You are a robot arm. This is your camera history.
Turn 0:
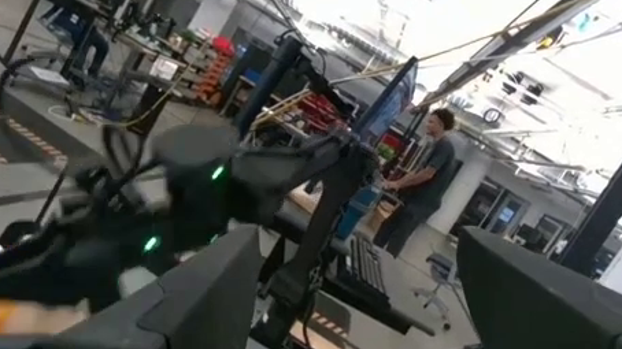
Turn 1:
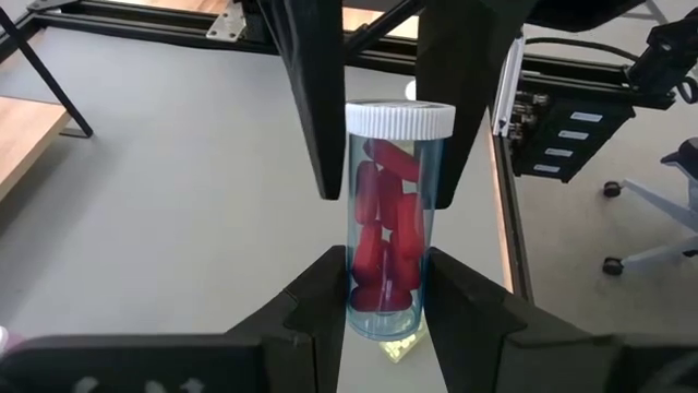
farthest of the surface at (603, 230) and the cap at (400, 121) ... the surface at (603, 230)
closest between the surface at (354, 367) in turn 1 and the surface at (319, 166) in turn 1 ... the surface at (319, 166) in turn 1
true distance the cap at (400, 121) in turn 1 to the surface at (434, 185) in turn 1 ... 0.02 m
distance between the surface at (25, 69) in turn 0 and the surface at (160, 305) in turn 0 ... 4.50 m
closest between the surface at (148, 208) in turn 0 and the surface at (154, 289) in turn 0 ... the surface at (154, 289) in turn 0
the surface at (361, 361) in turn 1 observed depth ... 0.32 m
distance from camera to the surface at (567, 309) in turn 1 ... 1.23 m
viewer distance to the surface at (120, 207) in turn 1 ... 0.39 m
